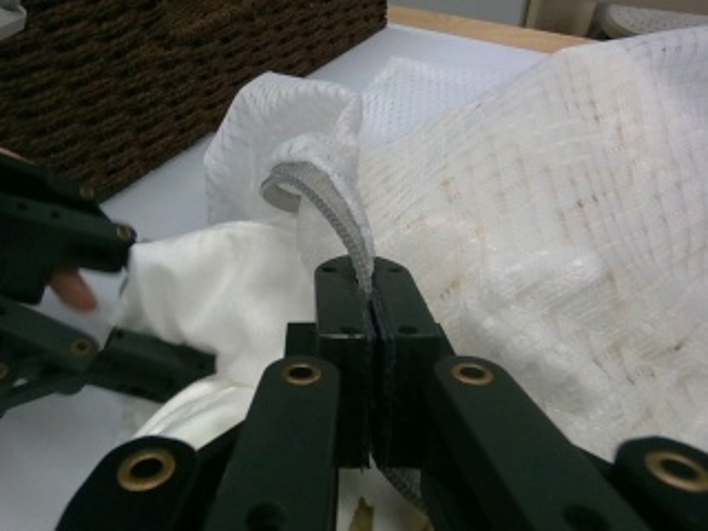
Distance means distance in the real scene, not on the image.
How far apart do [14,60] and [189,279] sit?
15.8 cm

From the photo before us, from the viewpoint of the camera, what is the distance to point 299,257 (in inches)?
5.90

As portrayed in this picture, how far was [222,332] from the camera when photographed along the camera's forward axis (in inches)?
5.80

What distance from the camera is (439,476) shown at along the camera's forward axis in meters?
0.071

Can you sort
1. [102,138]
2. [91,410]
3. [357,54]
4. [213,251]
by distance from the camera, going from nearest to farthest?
[213,251]
[91,410]
[102,138]
[357,54]

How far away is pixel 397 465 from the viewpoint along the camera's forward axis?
0.272ft

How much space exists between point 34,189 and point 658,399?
0.210 meters

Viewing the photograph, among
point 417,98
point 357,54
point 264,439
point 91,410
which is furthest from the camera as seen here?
point 357,54

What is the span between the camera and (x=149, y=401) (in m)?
0.164

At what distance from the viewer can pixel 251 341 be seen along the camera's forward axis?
0.466ft

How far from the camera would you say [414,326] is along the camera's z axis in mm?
82

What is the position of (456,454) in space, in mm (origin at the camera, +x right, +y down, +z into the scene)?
(13, 24, 62)

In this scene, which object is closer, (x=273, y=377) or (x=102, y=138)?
(x=273, y=377)

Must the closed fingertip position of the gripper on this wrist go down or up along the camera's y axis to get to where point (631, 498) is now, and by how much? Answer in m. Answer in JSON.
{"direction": "down", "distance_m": 0.020}

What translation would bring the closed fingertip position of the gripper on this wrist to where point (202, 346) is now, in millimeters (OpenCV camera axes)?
(-49, 20, 39)

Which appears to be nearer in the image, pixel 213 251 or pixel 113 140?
pixel 213 251

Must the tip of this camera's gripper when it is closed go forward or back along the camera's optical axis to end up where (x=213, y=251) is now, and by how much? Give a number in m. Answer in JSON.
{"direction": "forward", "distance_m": 0.040}

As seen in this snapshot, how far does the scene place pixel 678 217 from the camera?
0.609 ft

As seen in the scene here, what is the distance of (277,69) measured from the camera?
0.348 meters

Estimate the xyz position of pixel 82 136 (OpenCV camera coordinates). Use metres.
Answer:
(-0.148, -0.071, 0.251)

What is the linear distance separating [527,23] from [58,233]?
4.777 ft

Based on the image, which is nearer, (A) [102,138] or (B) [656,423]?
(B) [656,423]

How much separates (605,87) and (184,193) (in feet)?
0.713

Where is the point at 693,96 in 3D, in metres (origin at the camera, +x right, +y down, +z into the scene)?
(0.130, -0.065, 0.194)

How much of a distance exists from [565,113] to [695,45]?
0.054 metres

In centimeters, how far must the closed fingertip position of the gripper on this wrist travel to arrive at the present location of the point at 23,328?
9.2

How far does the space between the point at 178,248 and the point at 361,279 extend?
0.257 feet
